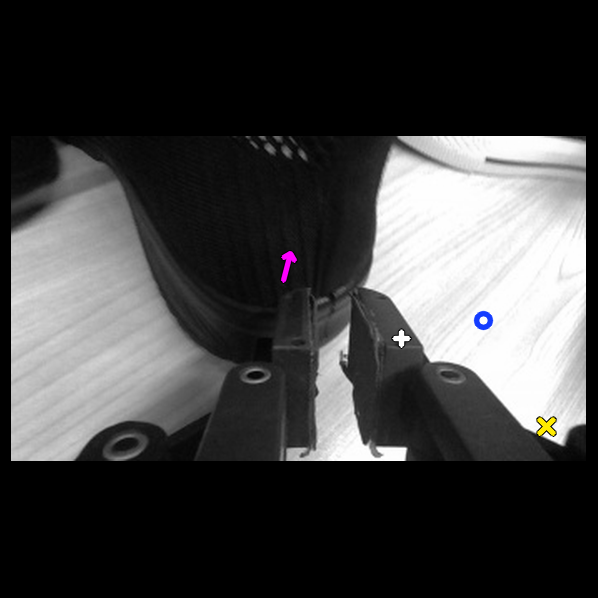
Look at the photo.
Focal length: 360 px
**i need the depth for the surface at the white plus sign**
8.0cm

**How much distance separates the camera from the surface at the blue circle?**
18.5cm

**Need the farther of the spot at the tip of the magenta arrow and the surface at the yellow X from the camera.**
the surface at the yellow X

